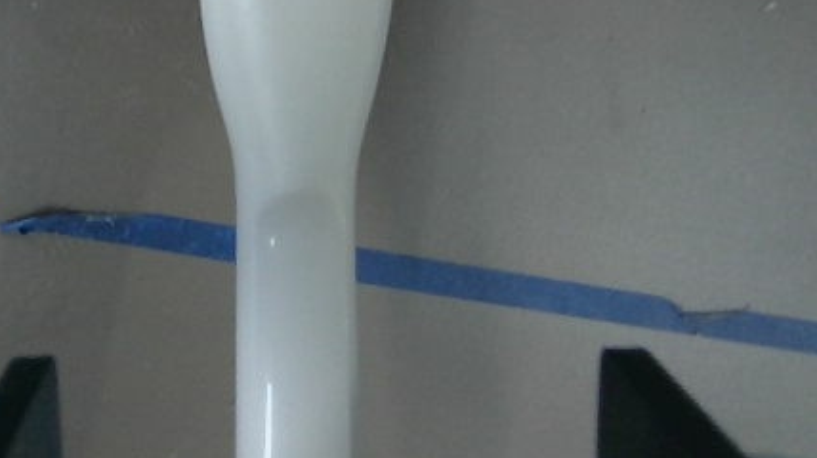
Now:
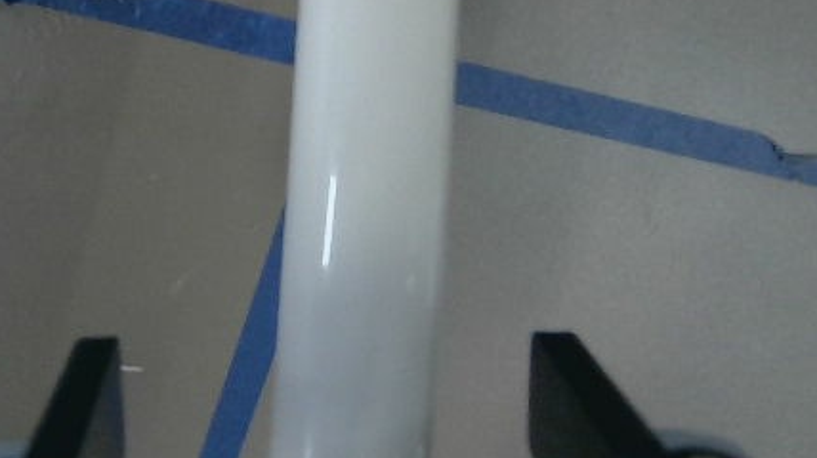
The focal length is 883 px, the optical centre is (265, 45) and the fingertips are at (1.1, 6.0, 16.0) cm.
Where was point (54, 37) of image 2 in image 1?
[60, 256]
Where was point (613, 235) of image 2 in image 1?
[544, 390]
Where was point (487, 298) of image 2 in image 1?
[443, 451]
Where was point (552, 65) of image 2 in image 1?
[473, 252]
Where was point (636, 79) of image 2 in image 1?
[545, 258]
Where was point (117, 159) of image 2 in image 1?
[115, 352]
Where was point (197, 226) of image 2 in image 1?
[186, 405]
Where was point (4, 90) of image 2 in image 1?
[21, 302]
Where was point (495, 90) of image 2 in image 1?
[427, 275]
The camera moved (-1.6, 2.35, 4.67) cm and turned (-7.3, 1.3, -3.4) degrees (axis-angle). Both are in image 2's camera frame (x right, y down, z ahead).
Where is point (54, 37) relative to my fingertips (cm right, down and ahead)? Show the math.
Match in image 1: (60, 256)
Lens distortion: small
Without the rotation = (60, 256) rotated by (7.3, -1.3, 3.4) degrees = (35, 128)
Shift in y = 128 − 37 = 91 px
Pixels from centre = 128 − 45 = 83 px
Depth = (focal length × move down − pixels from centre × move ahead) ÷ shift = (883 × 2.35 − 83 × 4.67) ÷ 91 = (2075.05 − 387.61) ÷ 91 = 1687.44 ÷ 91 = 18.5 cm
Right of the camera = (x − centre x) × depth ÷ focal length = (54 − 265) × 18.5 ÷ 883 = -4.4 cm
Down from the camera = (y − centre y) × depth ÷ focal length = (37 − 45) × 18.5 ÷ 883 = -0.2 cm
From the fingertips = (right, down, depth) − fingertips = (-4.4, -0.2, 18.5) − (1.1, 6.0, 16.0) = (-5.5, -6.2, 2.5) cm
Would closing now pinch that exact spot? no
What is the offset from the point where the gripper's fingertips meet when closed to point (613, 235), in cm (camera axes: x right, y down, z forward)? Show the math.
Match in image 1: (544, 390)
Lens distortion: small
Without the rotation = (544, 390) rotated by (7.3, -1.3, 3.4) degrees = (495, 278)
Shift in x = 495 − 613 = -118 px
Pixels from centre = 495 − 265 = 230 px
Depth = (focal length × move right − pixels from centre × move ahead) ÷ shift = (883 × (-1.6) − 230 × 4.67) ÷ (-118) = (-1412.8 − 1074.1) ÷ (-118) = -2486.9 ÷ (-118) = 21.1 cm
Right of the camera = (x − centre x) × depth ÷ focal length = (613 − 265) × 21.1 ÷ 883 = 8.3 cm
Down from the camera = (y − centre y) × depth ÷ focal length = (235 − 45) × 21.1 ÷ 883 = 4.5 cm
From the fingertips = (right, down, depth) − fingertips = (8.3, 4.5, 21.1) − (1.1, 6.0, 16.0) = (7.2, -1.5, 5.1) cm
Would closing now pinch that exact spot? no
